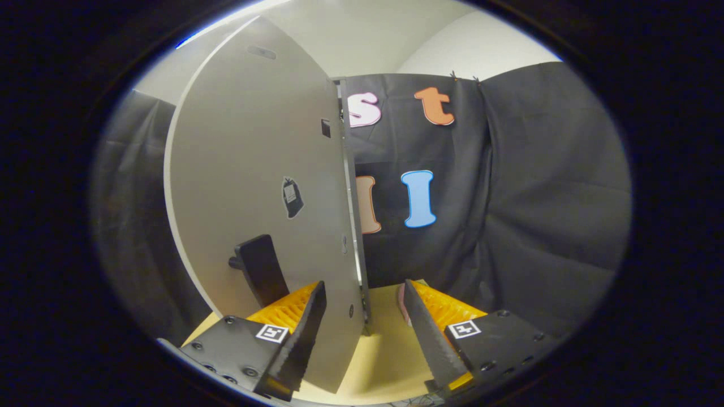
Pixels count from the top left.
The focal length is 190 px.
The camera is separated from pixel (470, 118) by 0.759 m.
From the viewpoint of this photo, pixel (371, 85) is 0.774 m away.
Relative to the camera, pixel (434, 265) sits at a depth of 0.991 m.
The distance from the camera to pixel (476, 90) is 0.704 m.
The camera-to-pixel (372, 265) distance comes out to 0.985 m.
